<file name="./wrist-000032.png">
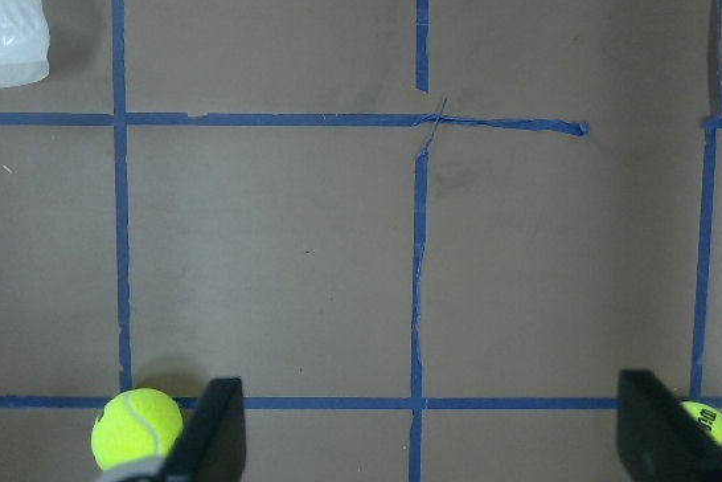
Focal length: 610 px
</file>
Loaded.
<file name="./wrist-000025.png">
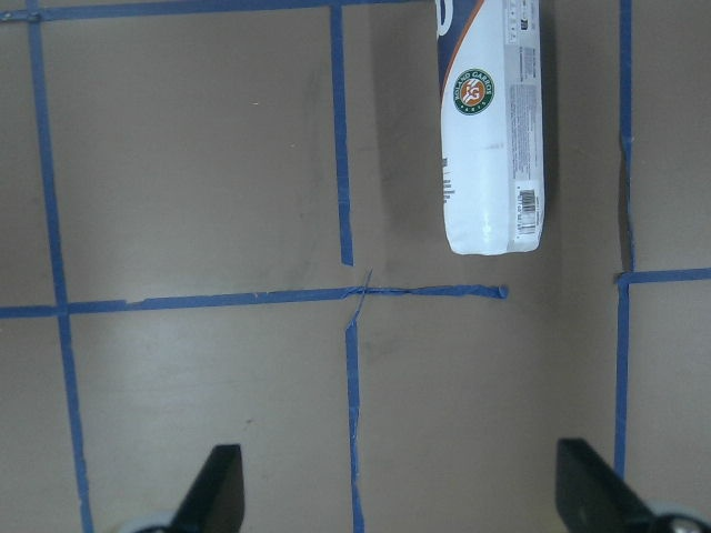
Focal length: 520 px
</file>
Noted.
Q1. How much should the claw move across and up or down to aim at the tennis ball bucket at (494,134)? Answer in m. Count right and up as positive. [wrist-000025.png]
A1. [0.081, 0.129]

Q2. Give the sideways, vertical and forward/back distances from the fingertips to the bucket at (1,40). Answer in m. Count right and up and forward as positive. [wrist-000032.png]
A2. [-0.275, 0.117, 0.272]

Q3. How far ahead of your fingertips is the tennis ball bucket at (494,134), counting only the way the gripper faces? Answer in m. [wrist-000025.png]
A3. 0.213

